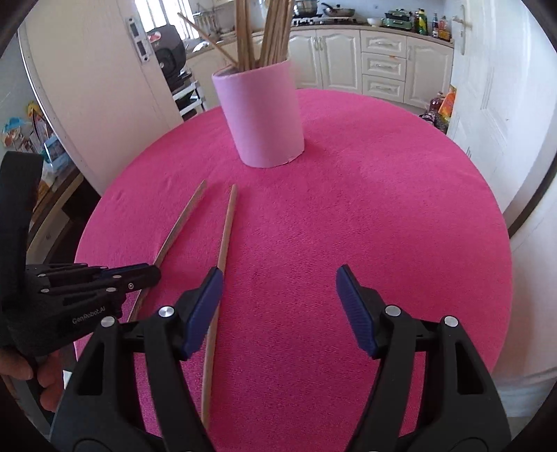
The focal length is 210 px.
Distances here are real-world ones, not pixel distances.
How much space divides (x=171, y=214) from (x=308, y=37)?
213.0 cm

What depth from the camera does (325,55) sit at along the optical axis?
5.195 feet

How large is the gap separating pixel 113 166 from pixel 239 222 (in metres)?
0.40

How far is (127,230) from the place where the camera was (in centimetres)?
21.8

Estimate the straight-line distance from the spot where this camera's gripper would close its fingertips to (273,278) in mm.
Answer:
28

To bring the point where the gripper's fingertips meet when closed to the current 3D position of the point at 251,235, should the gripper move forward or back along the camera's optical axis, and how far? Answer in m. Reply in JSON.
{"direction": "forward", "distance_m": 0.053}

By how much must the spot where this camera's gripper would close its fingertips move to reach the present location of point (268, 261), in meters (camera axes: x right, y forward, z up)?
(-0.010, 0.034, 0.000)

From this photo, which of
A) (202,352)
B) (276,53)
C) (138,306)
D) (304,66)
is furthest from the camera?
(304,66)

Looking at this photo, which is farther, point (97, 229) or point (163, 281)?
point (97, 229)

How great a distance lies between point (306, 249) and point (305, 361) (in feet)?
0.28

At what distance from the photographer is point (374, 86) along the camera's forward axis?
159.4 cm

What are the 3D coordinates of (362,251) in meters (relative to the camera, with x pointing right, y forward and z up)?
(0.062, 0.153, -0.028)

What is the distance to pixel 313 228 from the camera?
0.572 feet

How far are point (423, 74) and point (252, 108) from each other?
6.393 ft

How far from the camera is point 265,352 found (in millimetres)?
120

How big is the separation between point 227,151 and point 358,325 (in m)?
0.26

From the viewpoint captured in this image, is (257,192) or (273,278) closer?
(273,278)

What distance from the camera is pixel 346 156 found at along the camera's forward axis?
22.5 centimetres

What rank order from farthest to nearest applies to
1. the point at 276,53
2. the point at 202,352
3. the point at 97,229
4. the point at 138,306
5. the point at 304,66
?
the point at 304,66 → the point at 97,229 → the point at 276,53 → the point at 138,306 → the point at 202,352

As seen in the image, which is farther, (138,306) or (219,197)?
(219,197)

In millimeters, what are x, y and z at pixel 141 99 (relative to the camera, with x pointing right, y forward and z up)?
(-328, 376, 271)

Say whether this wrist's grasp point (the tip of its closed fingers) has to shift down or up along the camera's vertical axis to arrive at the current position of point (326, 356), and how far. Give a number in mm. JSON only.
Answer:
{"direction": "down", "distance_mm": 54}

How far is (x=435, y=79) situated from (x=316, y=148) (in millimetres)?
1902

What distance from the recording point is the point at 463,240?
0.14m

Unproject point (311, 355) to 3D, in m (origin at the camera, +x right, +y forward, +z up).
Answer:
(0.020, 0.114, -0.090)

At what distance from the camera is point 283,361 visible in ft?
0.38

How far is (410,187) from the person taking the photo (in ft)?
0.59
